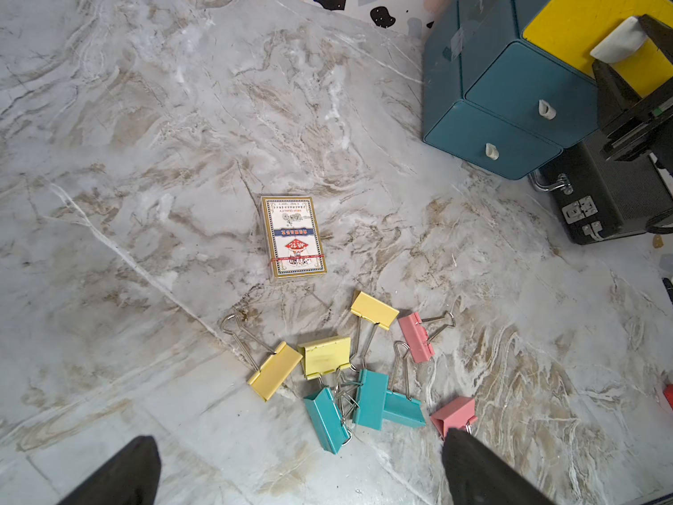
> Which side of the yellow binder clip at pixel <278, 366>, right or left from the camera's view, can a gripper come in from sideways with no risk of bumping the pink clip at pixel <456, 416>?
left
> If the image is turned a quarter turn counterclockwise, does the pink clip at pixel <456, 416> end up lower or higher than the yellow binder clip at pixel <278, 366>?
higher
